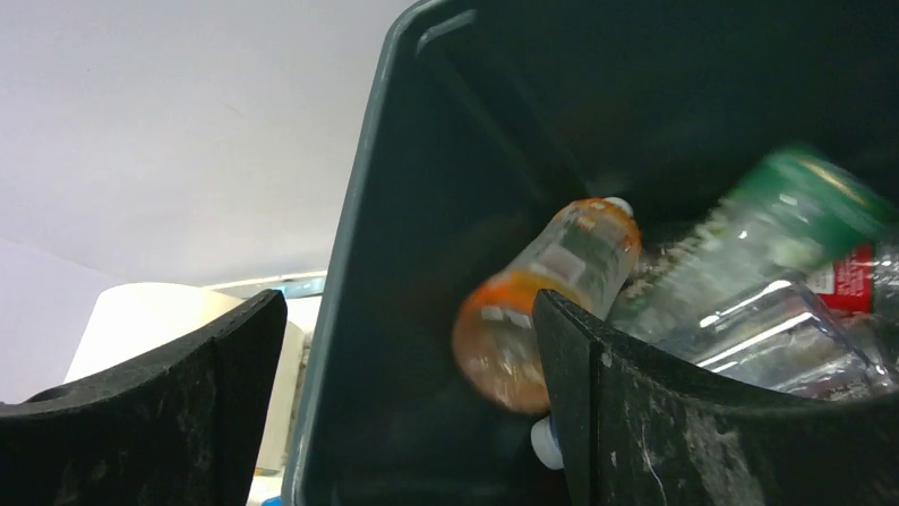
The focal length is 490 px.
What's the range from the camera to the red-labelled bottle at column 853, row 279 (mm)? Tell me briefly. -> Roughly 294 millimeters.
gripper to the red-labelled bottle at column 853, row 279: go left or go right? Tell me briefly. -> Right for the red-labelled bottle at column 853, row 279.
